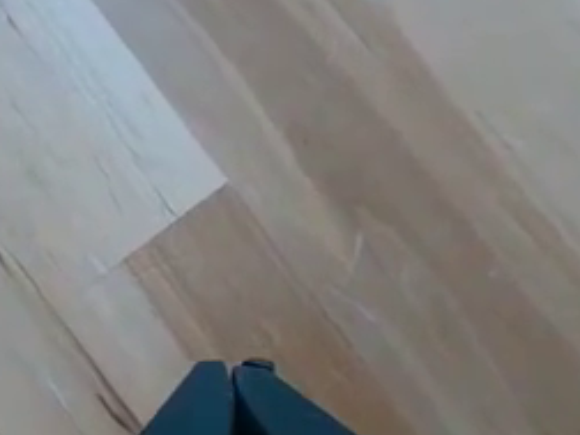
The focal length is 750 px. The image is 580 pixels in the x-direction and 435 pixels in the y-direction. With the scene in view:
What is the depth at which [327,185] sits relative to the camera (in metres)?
0.175

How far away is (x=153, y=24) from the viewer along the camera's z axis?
185 millimetres

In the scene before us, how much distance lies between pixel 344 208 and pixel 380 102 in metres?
0.026

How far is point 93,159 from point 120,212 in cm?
1.5

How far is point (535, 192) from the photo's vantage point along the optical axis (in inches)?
6.81

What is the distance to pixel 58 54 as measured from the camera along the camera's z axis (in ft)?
0.606

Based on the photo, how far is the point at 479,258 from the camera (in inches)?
6.72

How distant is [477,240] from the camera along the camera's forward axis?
6.75 inches

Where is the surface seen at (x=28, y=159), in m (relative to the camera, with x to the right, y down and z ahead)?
(-0.065, -0.015, 0.180)

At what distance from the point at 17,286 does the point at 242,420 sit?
107 millimetres

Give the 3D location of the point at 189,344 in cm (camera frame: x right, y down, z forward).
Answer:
(-2.3, 2.9, 17.0)

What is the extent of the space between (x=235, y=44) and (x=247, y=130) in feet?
0.070

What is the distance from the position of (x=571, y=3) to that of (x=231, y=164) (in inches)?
3.27

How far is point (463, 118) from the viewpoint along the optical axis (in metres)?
0.177

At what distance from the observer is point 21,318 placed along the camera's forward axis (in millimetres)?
173

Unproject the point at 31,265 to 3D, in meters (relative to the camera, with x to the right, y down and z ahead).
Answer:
(-0.063, 0.012, 0.175)

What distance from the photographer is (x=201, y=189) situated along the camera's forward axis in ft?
0.579

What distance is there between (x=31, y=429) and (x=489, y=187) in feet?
0.388
